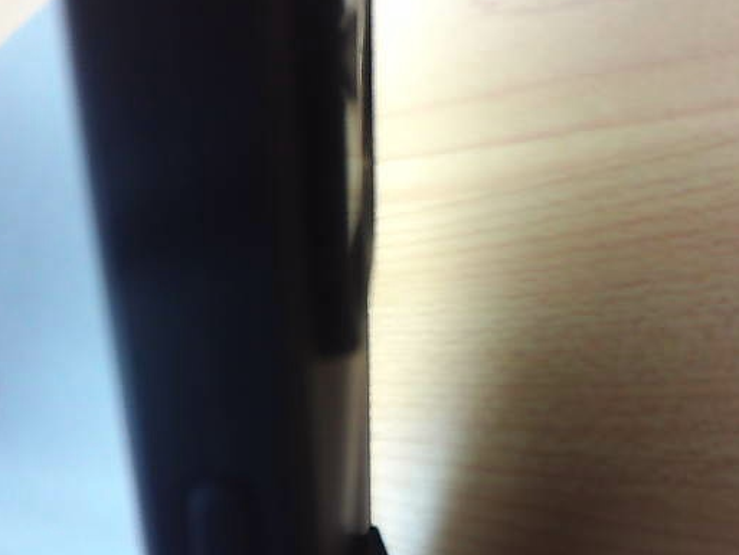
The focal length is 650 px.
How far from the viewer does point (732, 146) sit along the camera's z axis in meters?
0.103

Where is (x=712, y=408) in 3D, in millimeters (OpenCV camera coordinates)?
(56, 21, 105)

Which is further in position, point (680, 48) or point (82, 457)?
point (82, 457)

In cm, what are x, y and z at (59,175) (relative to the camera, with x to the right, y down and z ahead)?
(-9.9, -3.3, 21.6)

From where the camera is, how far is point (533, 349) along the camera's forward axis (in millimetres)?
126

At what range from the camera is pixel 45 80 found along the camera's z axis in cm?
22.1

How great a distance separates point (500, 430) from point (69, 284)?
150 mm

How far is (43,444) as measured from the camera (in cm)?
23.0

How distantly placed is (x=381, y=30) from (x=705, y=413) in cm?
10.6

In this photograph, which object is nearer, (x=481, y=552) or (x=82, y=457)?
(x=481, y=552)

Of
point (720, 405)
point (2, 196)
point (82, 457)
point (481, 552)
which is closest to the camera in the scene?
point (720, 405)

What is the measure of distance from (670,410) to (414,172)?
0.072 meters

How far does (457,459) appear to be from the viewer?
5.45 inches

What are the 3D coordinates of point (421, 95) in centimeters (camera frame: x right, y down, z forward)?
(1.1, -4.0, 14.5)

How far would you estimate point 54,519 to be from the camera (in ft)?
0.746

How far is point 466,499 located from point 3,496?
0.206m

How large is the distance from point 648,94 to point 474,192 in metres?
0.038

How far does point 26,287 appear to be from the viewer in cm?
23.6

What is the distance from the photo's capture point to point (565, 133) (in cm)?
12.2

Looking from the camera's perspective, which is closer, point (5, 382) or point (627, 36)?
point (627, 36)

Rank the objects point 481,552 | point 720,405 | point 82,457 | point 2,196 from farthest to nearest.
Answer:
point 2,196
point 82,457
point 481,552
point 720,405

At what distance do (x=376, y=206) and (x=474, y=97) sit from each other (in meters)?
0.034

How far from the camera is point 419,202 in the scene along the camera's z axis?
145 millimetres
